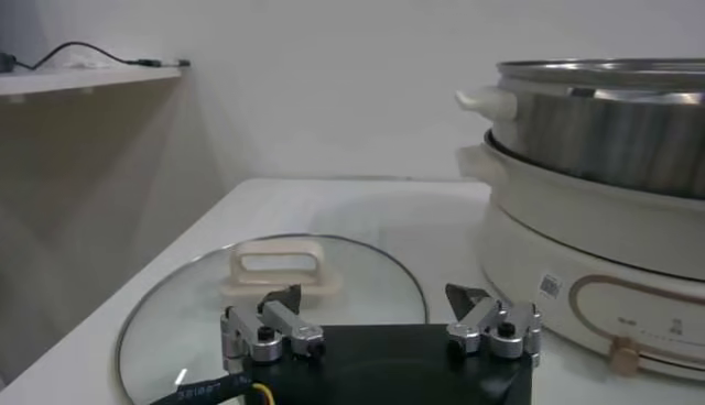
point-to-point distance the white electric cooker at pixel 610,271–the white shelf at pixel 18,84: 60 cm
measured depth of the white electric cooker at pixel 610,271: 26 cm
